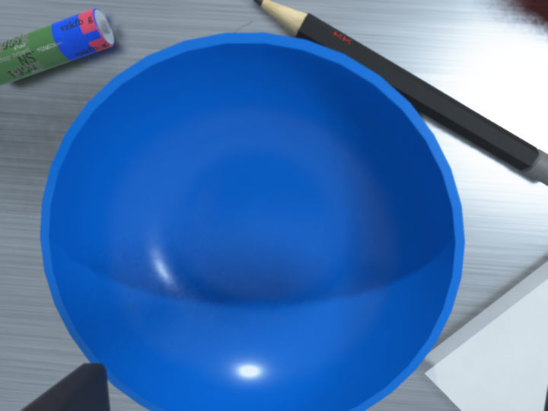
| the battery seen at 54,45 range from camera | 163 millimeters |
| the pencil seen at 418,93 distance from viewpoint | 165 millimeters |
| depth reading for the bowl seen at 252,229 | 186 millimeters |
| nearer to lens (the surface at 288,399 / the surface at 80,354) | the surface at 288,399 |
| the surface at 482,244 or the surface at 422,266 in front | the surface at 422,266 |
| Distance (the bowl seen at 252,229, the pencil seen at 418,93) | 85 millimeters |
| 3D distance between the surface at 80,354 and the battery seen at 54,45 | 137 millimeters |
